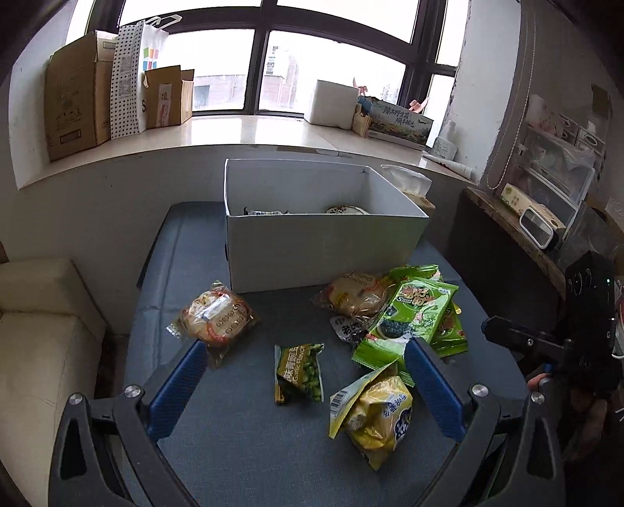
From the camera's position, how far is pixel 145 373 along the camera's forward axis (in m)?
0.20

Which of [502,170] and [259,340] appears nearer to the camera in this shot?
[259,340]

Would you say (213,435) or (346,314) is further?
(346,314)

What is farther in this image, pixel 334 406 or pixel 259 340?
pixel 259 340

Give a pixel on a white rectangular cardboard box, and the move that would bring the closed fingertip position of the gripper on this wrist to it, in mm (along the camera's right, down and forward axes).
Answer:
(323,242), offset (19, -70, 167)

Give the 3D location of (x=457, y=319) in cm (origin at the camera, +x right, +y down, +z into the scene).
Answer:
(19.0, 6.3, 25.9)

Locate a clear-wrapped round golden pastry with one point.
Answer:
(216, 316)

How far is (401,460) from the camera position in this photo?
18.0 centimetres

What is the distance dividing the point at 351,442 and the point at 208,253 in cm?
33.5

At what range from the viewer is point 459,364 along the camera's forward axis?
11.03 inches

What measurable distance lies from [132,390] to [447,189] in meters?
0.82

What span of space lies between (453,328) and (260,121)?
80.6 cm

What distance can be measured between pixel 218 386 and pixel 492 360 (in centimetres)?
40.3

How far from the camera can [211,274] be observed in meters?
0.33

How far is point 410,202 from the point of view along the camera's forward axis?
0.36 m

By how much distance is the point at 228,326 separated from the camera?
0.26m

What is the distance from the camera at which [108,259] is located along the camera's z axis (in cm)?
50.0

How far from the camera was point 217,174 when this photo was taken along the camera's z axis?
18.06 inches

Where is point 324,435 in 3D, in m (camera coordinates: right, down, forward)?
(0.016, 0.166, 0.200)
